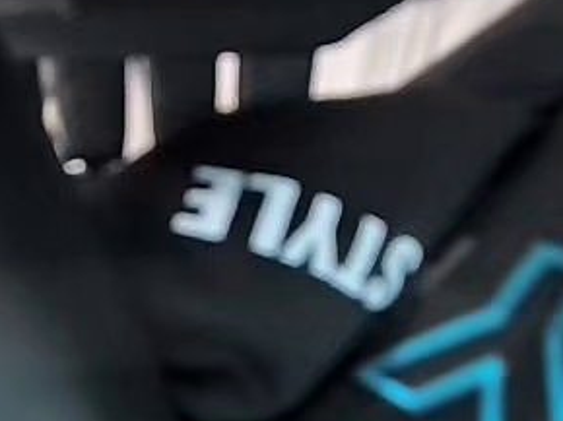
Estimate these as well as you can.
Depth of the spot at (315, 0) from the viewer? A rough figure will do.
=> 0.07 m.
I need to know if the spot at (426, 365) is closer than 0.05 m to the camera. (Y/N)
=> N.
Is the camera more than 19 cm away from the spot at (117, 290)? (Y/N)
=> N.
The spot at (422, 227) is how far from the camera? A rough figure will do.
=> The spot at (422, 227) sits about 0.14 m away.
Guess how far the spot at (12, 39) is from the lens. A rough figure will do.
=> Approximately 0.07 m.
